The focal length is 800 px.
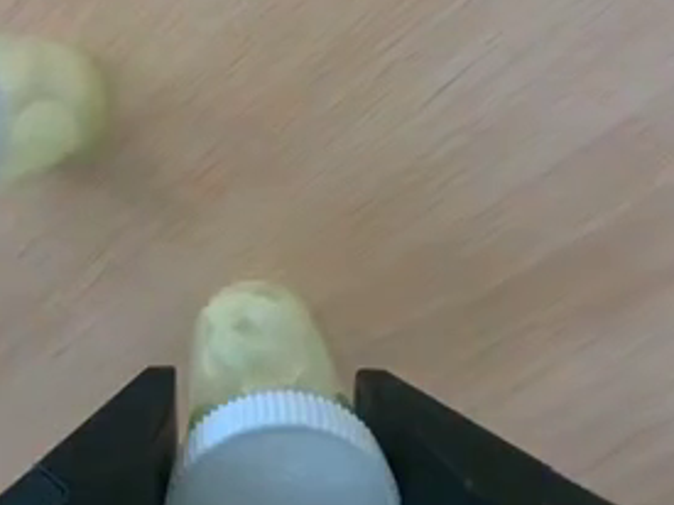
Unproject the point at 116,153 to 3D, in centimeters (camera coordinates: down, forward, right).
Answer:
(-1.8, 13.8, -4.0)

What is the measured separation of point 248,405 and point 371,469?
0.014m

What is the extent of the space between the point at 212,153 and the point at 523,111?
5.3 cm

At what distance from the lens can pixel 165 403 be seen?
0.091 m

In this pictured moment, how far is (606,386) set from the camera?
0.495 feet

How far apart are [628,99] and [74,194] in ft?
0.313

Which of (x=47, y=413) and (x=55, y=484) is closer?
(x=55, y=484)

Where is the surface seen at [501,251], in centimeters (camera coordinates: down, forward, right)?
(0.0, 14.5, 2.7)

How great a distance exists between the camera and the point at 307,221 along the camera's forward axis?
0.467ft

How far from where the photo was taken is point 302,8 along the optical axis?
0.440ft

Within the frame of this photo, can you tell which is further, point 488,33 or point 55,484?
point 488,33

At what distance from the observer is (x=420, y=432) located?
0.086 meters

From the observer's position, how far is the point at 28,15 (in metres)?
0.132

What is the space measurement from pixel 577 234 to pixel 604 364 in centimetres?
2.4

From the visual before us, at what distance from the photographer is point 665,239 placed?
0.145 m

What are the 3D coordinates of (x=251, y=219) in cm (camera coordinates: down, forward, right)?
(-0.6, 14.2, -1.6)

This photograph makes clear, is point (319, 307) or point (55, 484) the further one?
point (319, 307)

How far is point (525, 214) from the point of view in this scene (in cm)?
14.3

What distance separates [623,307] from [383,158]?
0.161ft

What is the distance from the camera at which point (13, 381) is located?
5.80 inches
